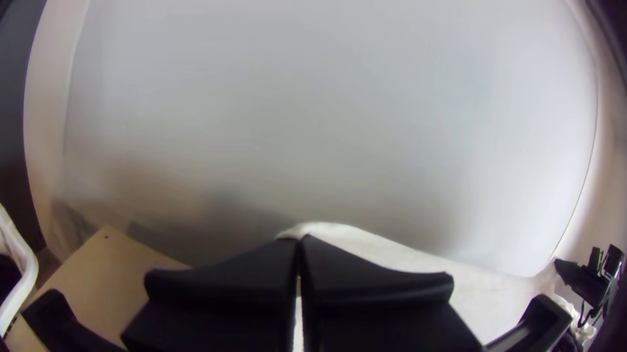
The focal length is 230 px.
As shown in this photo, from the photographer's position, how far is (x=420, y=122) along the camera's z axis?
1.032 feet

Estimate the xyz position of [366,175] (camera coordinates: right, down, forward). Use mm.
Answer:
(110, -9, 349)

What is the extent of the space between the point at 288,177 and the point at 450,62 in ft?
1.11

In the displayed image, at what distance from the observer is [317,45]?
0.909ft

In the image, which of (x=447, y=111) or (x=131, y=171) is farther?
(x=131, y=171)

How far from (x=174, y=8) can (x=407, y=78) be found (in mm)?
395

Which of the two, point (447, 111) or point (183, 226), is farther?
point (183, 226)

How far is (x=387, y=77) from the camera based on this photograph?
0.954 feet

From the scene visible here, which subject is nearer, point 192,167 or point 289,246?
point 289,246

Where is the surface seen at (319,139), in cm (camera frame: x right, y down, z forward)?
(3.3, -6.0, 33.0)

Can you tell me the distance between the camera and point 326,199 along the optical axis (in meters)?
0.36

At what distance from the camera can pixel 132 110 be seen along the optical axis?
312mm

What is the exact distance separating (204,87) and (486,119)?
50.0 cm

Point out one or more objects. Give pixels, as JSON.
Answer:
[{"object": "cloth", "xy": [366, 242]}]

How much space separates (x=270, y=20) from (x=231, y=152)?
21.1 centimetres

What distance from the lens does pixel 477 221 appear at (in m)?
0.38

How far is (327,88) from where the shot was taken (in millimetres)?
301

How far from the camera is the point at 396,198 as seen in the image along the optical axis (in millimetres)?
363
